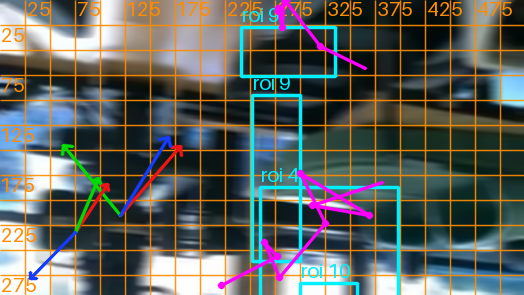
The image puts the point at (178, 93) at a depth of 72.8 centimeters.
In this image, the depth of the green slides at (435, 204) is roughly 41.6 centimeters.
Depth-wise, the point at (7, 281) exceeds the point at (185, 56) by 226.1 centimeters.
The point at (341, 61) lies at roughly 54.6 centimeters from the camera.
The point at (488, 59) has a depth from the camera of 25.4 centimeters.
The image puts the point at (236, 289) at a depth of 117.2 centimeters.
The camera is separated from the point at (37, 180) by 118.8 centimeters.
